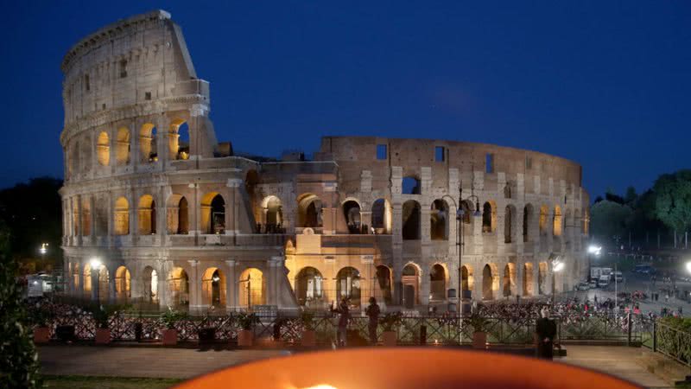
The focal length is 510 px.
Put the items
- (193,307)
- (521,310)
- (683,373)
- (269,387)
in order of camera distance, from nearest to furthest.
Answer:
(269,387) → (683,373) → (521,310) → (193,307)

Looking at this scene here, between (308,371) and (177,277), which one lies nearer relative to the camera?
(308,371)

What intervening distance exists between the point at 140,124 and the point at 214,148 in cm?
524

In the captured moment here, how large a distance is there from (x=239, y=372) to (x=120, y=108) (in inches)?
1318

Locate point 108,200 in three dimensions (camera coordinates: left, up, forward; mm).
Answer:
(15346, -419, 33125)

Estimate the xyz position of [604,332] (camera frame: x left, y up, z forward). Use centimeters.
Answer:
(-895, -477, 1770)

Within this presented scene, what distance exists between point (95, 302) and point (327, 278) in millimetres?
15145

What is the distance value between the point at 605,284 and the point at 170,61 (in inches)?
1616

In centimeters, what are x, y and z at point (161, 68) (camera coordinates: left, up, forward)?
(1102, 754, 3072)

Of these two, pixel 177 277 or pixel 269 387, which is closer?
pixel 269 387

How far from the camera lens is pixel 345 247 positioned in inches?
1172

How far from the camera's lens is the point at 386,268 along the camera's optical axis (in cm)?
3719

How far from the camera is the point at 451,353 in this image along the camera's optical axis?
7.93 feet

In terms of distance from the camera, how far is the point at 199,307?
1143 inches

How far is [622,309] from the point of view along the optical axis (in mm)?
29406

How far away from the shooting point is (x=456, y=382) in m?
2.21

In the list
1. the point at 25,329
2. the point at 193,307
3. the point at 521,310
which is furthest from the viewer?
the point at 193,307

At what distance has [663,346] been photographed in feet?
46.9

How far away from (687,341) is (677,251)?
7177cm

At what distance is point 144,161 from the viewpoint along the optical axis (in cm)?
3191

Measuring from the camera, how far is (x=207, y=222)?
30.5 meters

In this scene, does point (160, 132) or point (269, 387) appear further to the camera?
point (160, 132)

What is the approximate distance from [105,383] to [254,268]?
614 inches
